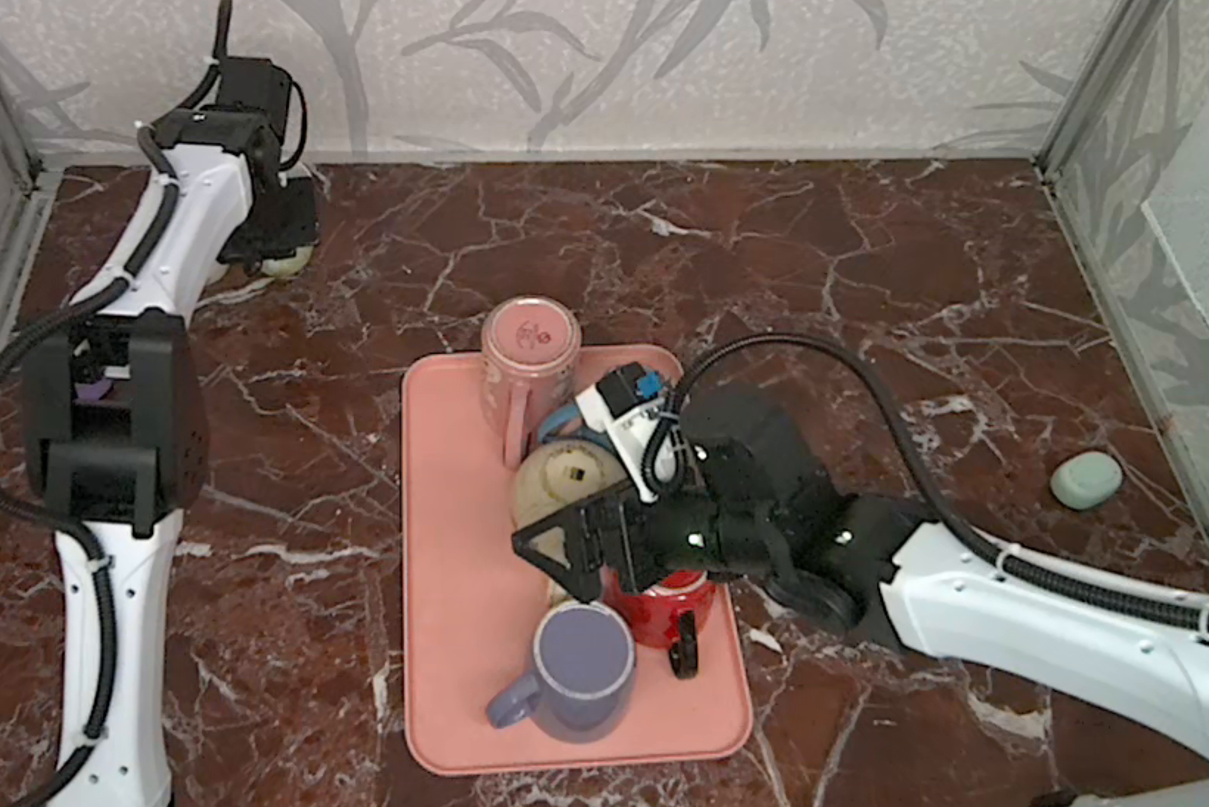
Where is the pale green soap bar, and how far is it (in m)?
(1082, 481), 0.959 m
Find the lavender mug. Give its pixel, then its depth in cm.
(577, 683), 77.8 cm
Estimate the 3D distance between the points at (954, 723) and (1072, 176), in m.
0.69
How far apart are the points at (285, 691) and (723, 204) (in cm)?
68.0
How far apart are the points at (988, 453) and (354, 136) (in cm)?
74.5
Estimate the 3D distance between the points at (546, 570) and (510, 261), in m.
0.45
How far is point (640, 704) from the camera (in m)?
0.85
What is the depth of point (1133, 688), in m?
0.50
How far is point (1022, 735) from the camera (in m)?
0.84
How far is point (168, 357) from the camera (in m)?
0.62
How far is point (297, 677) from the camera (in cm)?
87.4
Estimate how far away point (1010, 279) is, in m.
1.14
